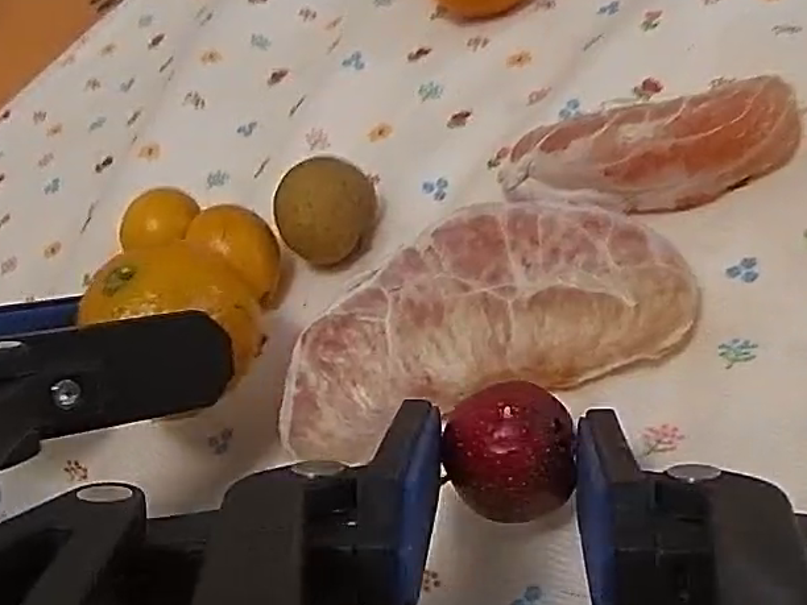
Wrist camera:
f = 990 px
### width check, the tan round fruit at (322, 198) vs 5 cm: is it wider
No

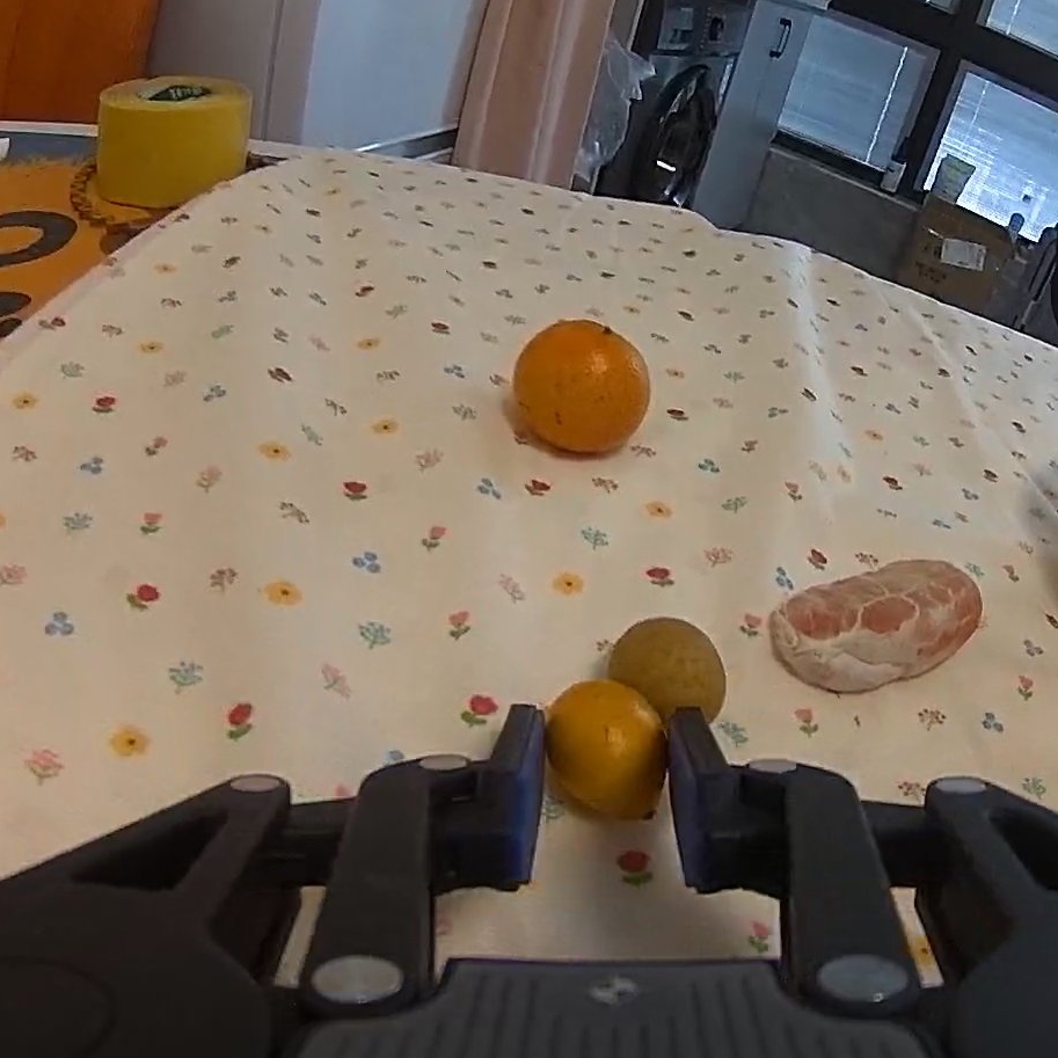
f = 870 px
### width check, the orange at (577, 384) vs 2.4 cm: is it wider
Yes

